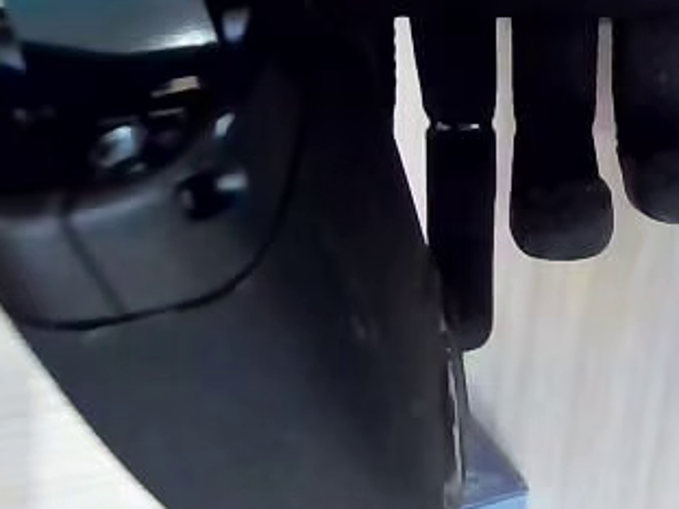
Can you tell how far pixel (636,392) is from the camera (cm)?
15.8 cm
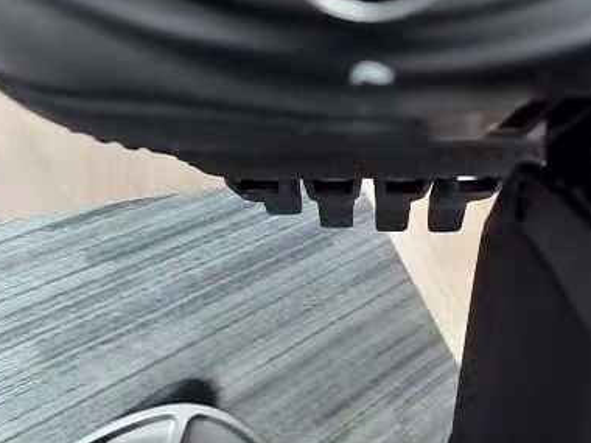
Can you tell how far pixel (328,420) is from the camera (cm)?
61.1 cm
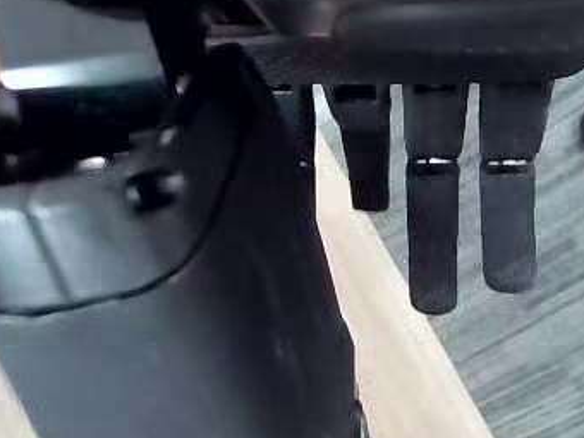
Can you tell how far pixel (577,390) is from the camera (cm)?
57.5 cm
